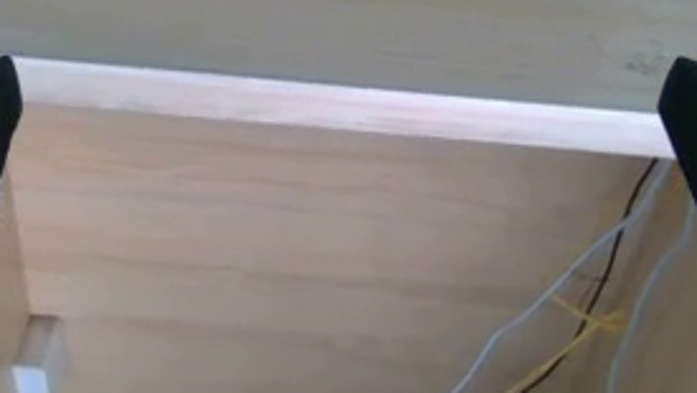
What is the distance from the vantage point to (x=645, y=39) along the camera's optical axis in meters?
0.34

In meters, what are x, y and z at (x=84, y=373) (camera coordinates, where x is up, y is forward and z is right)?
(-0.240, 1.134, -0.359)

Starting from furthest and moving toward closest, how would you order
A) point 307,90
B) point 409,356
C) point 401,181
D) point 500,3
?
point 409,356
point 401,181
point 500,3
point 307,90

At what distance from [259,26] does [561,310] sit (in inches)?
32.00

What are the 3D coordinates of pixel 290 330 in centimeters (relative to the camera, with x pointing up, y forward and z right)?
(-16.9, 107.6, -7.7)

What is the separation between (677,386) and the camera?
90.5 centimetres

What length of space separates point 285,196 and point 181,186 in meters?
0.12

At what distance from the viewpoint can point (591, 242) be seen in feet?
3.21

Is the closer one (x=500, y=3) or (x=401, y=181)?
(x=500, y=3)

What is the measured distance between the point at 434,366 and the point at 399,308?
0.401 ft

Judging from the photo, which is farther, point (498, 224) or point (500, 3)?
point (498, 224)

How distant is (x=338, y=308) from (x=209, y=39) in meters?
0.77

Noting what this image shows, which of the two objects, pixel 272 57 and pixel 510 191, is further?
pixel 510 191

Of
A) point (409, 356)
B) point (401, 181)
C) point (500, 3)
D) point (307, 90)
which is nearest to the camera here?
point (307, 90)

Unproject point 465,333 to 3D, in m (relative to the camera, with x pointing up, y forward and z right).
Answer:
(-0.170, 1.083, 0.142)

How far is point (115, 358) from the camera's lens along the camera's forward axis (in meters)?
1.11

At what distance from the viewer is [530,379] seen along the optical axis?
113.8 cm

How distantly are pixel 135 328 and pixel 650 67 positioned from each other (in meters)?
0.87

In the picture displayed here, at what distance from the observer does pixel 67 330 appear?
3.523 ft

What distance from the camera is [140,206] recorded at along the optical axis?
93.4 cm

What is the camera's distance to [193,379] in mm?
1144

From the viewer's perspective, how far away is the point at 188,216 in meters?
0.95

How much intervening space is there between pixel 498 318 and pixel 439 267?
117mm
